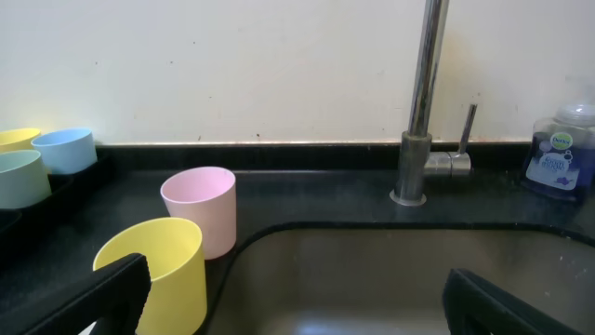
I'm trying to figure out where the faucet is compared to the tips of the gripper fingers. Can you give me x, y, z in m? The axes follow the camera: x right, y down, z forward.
(0.167, -0.044, 0.304)
